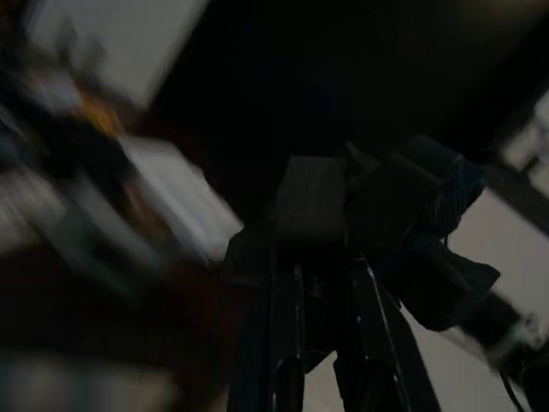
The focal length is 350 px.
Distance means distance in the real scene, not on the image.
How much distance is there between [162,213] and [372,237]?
29.2 centimetres

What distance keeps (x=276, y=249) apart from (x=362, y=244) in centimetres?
3.3

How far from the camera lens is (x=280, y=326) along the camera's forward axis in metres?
0.072

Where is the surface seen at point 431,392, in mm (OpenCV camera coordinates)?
(28, 34, 63)

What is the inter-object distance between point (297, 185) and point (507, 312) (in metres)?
0.322

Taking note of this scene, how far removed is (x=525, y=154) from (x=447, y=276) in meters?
1.128

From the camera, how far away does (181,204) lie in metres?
0.364

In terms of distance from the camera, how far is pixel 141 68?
3.031 ft

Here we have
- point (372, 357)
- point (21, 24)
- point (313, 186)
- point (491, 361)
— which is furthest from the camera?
point (21, 24)

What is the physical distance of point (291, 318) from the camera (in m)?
0.074

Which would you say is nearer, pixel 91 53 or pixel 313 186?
pixel 313 186

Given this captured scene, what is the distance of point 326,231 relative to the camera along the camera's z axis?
9.6 centimetres

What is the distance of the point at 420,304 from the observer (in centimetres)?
13.1

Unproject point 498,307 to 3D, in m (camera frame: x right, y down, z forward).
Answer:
(0.209, 0.095, 0.328)

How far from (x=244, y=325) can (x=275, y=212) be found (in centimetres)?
3.7

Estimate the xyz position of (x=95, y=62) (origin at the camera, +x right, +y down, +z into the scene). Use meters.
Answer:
(-0.473, -0.376, 0.901)

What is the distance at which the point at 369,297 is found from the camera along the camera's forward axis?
80 millimetres

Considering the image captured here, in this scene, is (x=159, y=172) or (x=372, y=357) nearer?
(x=372, y=357)

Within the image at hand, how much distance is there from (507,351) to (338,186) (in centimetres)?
32.7

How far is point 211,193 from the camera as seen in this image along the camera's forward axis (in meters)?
0.450

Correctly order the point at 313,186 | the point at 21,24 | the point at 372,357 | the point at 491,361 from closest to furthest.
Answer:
the point at 372,357 < the point at 313,186 < the point at 491,361 < the point at 21,24

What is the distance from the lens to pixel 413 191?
0.364 feet

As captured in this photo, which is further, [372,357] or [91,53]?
[91,53]
